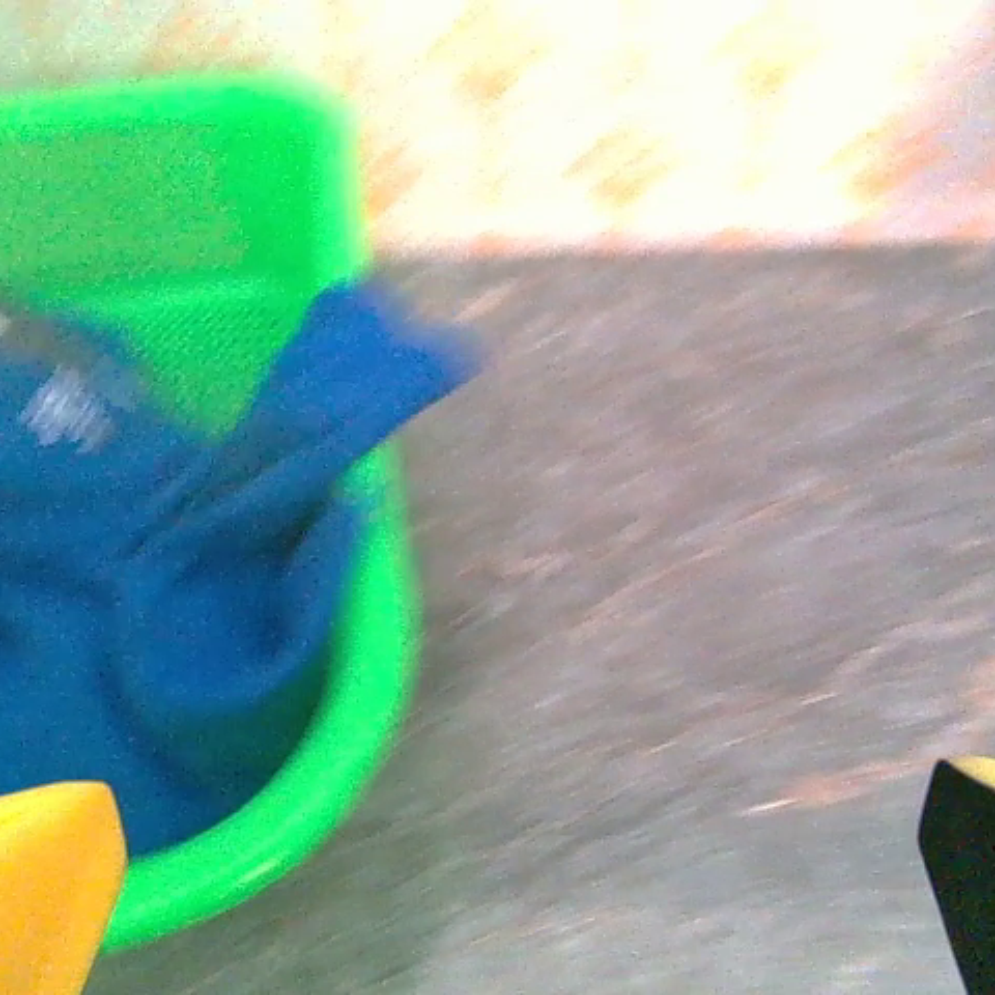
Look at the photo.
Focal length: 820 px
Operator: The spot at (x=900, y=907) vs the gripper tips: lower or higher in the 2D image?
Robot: Lower.
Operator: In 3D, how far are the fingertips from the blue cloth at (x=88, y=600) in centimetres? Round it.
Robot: About 22 centimetres.
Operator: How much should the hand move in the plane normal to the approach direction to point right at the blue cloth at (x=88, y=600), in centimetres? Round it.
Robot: Left by 14 centimetres and down by 7 centimetres.
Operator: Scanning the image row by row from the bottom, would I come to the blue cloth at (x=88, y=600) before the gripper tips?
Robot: No.
